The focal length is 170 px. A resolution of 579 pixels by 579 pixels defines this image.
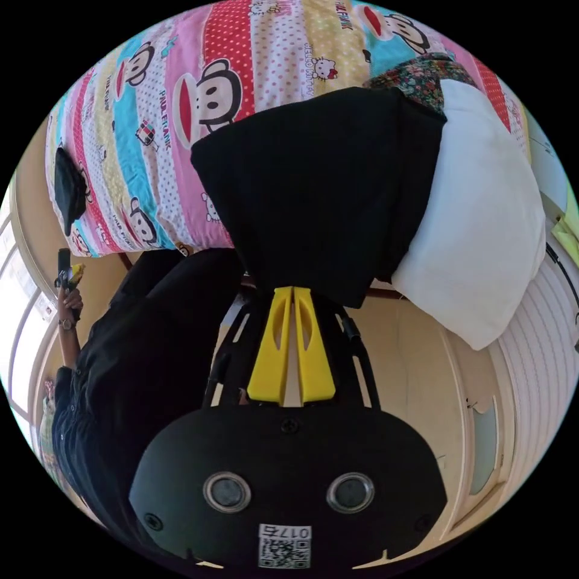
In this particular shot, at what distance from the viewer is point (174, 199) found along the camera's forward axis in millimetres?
172

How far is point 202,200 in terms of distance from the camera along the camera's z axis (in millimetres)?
175

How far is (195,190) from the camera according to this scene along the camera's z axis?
0.544ft

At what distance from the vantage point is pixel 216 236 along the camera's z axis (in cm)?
21.6

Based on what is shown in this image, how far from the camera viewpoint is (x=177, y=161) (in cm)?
13.9

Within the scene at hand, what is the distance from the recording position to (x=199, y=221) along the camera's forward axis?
0.639ft
